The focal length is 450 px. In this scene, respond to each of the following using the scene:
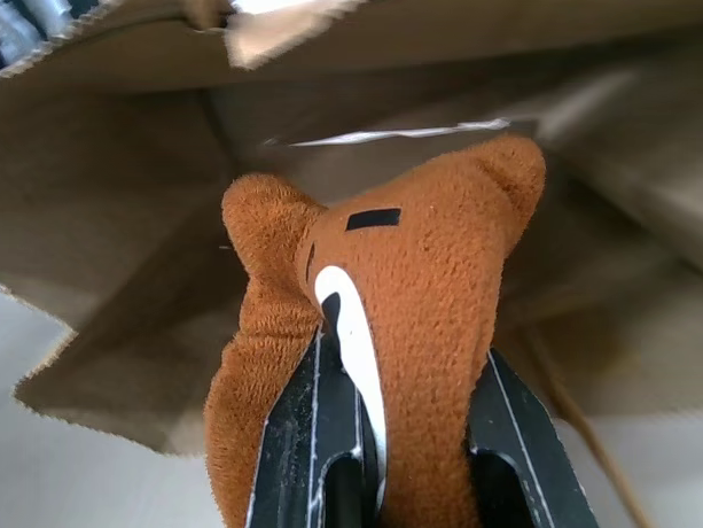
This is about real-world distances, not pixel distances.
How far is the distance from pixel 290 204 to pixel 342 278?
38mm

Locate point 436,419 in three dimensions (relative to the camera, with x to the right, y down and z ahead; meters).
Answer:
(0.011, 0.020, 0.059)

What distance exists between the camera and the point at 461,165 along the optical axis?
0.270 feet

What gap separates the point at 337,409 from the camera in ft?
0.208

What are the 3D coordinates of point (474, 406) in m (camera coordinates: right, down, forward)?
(0.017, 0.020, 0.063)

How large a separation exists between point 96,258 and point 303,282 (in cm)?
7.5

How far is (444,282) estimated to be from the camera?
64 mm

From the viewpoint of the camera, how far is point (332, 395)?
0.065m

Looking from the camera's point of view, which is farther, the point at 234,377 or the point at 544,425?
the point at 234,377

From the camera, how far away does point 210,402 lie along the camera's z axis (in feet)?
0.320

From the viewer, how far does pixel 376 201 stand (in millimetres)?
81

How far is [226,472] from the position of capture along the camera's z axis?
0.086 metres

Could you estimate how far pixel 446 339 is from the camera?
6.2 cm

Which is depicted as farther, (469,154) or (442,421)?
(469,154)

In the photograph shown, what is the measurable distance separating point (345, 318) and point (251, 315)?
1.78 inches

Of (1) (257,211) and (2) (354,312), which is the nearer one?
(2) (354,312)

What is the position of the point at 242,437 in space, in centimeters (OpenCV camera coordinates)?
(-2.1, 3.4, 8.8)

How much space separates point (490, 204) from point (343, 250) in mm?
25

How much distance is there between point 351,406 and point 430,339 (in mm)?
15

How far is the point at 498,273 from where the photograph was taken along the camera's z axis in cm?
6.8

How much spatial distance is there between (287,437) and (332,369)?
0.043 ft
